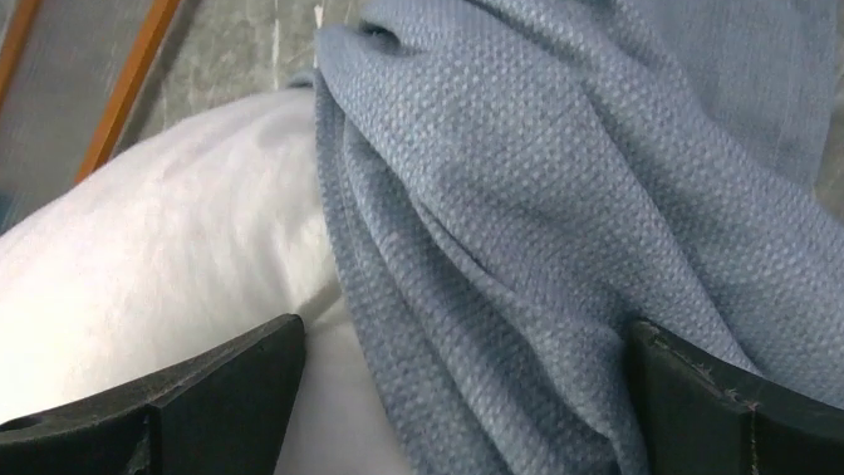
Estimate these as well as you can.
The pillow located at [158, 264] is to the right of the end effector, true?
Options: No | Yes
No
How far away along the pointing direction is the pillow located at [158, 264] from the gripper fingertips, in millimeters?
15 mm
